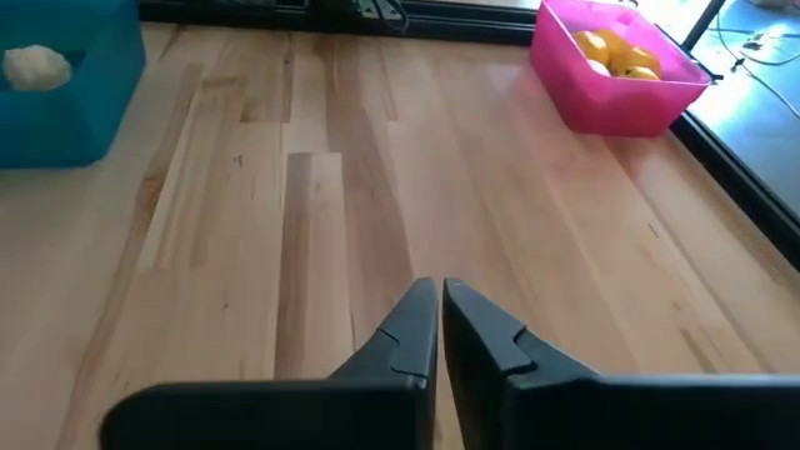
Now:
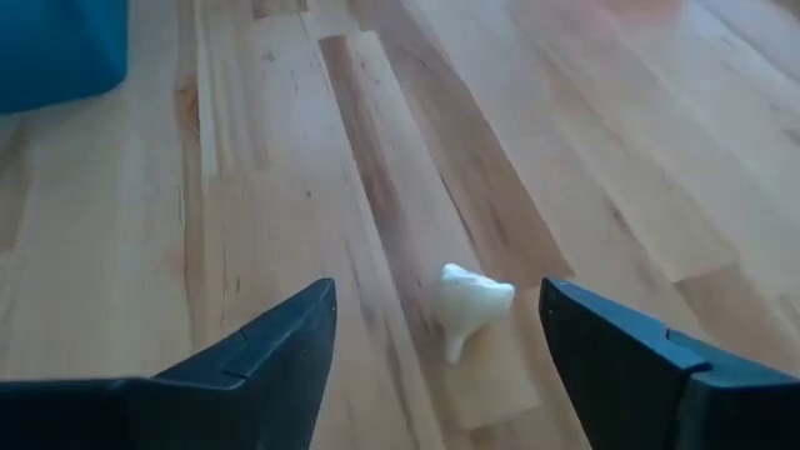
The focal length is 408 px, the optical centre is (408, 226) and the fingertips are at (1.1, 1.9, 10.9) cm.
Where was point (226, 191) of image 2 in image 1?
[153, 287]
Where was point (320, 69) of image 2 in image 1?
[280, 182]
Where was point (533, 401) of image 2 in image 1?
out of view
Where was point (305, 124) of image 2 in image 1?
[247, 234]
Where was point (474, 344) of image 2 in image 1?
out of view
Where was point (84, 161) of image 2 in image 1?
[36, 229]
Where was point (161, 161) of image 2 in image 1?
[105, 244]
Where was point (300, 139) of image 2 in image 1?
[238, 248]
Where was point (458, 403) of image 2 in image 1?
out of view
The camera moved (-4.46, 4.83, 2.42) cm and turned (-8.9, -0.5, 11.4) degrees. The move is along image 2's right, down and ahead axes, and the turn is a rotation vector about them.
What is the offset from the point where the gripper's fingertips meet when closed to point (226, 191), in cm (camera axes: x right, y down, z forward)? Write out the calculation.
In image 1: (153, 287)
Lens distortion: small
Without the rotation = (153, 287) rotated by (8.9, 0.5, -11.4) degrees = (173, 271)
Disparity in y = 271 − 191 = 80 px
Pixels from centre = 271 − 226 = 45 px
Depth = (focal length × move down − pixels from centre × move ahead) / disparity = (408 × 4.83 − 45 × 2.42) / 80 = (1970.64 − 108.9) / 80 = 1861.74 / 80 = 23.3 cm
Right of the camera = (x − centre x) × depth / focal length = (226 − 408) × 23.3 / 408 = -10.4 cm
Down from the camera = (y − centre y) × depth / focal length = (191 − 226) × 23.3 / 408 = -2.0 cm
Offset = (right, down, depth) − fingertips = (-10.4, -2.0, 23.3) − (1.1, 1.9, 10.9) = (-11.5, -3.9, 12.4) cm
Is that point where the fingertips would close? no
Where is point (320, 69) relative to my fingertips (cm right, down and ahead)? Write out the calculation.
In image 1: (280, 182)
Lens distortion: small
Without the rotation = (280, 182) rotated by (8.9, 0.5, -11.4) degrees = (268, 144)
Disparity in y = 144 − 69 = 75 px
Pixels from centre = 144 − 226 = -82 px
Depth = (focal length × move down − pixels from centre × move ahead) / disparity = (408 × 4.83 − (-82) × 2.42) / 75 = (1970.64 − (-198.44)) / 75 = 2169.08 / 75 = 28.9 cm
Right of the camera = (x − centre x) × depth / focal length = (320 − 408) × 28.9 / 408 = -6.2 cm
Down from the camera = (y − centre y) × depth / focal length = (69 − 226) × 28.9 / 408 = -11.1 cm
Offset = (right, down, depth) − fingertips = (-6.2, -11.1, 28.9) − (1.1, 1.9, 10.9) = (-7.3, -13.0, 18.0) cm
Is that point where the fingertips would close? no
